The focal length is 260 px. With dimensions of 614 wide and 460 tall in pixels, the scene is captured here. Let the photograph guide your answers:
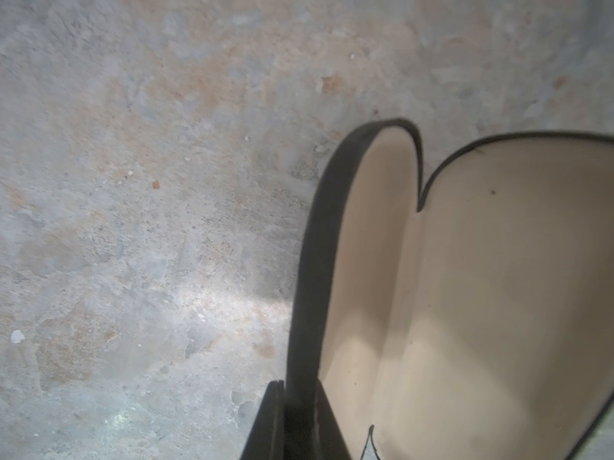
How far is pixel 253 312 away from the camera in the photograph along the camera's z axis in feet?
0.45

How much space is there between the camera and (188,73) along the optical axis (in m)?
0.11

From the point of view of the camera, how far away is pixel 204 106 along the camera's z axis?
11.5 cm

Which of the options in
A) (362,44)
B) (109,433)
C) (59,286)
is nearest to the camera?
(362,44)

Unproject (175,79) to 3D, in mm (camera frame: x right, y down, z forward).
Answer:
(-58, -62, 113)

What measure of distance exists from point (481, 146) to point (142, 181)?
0.517ft

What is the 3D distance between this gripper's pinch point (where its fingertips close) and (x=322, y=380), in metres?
0.02

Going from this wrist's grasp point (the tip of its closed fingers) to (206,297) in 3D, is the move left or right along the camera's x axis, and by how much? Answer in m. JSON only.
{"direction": "left", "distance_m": 0.050}

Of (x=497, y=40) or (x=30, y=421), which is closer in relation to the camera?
(x=497, y=40)

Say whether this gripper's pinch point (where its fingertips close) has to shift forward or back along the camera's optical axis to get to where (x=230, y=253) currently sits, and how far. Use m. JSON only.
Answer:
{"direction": "forward", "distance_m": 0.037}

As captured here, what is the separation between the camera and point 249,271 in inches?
5.20

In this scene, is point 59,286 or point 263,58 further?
point 59,286

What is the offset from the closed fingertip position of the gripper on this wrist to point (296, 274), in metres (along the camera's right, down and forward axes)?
(-0.002, -0.032, 0.039)

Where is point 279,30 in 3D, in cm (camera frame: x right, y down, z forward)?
(-1.2, -7.7, 10.9)

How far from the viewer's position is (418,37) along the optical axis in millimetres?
110

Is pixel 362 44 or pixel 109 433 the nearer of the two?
pixel 362 44

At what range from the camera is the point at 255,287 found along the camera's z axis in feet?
0.44

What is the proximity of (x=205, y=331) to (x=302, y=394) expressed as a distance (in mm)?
85

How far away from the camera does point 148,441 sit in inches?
6.10

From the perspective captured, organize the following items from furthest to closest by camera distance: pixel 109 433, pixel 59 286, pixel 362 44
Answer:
pixel 109 433 > pixel 59 286 > pixel 362 44

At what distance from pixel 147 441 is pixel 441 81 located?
24.6cm

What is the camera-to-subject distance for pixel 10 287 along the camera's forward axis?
0.13m

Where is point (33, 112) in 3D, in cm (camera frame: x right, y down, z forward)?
(-12.7, -5.1, 11.5)

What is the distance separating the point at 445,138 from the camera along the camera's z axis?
119mm

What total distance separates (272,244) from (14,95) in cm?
13.4

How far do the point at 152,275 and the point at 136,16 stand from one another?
4.31 inches
